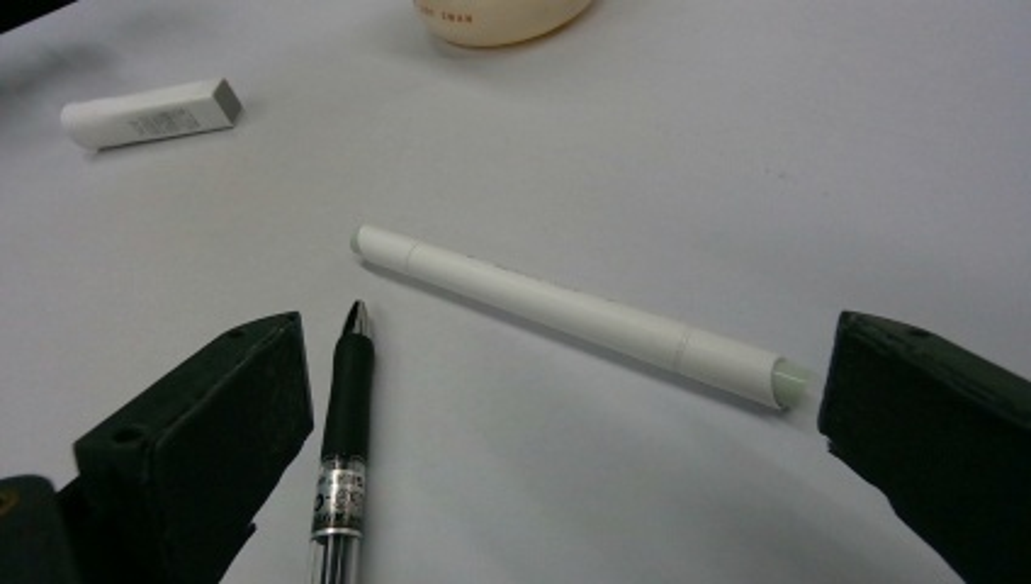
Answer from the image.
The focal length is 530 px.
> how long is the short white block-shaped stick actually, not in the image
Roughly is fine.
About 9 centimetres.
> How far off is the long white marker from whoever took this picture? Roughly is fine.
About 15 centimetres.
> Order the short white block-shaped stick and the black pen by distance to the camera: which is closest?
The black pen.
> Say how far the long white marker seen at [572, 315] is from the black pen seen at [344, 429]. Roughly is fine.
About 7 centimetres.
